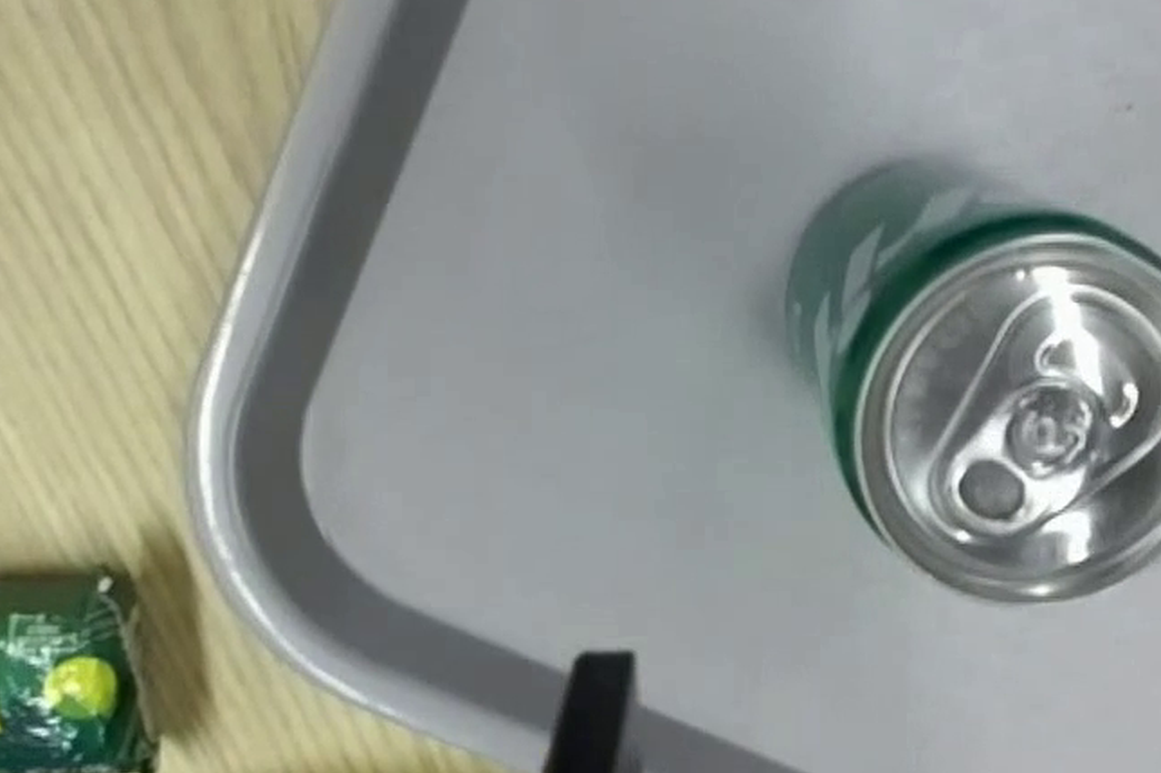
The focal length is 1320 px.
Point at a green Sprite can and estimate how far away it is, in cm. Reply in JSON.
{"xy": [1001, 336], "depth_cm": 18.4}
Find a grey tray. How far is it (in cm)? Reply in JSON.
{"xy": [512, 480], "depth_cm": 29.3}
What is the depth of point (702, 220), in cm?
27.7
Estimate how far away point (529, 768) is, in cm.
29.8
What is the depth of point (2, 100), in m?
0.266
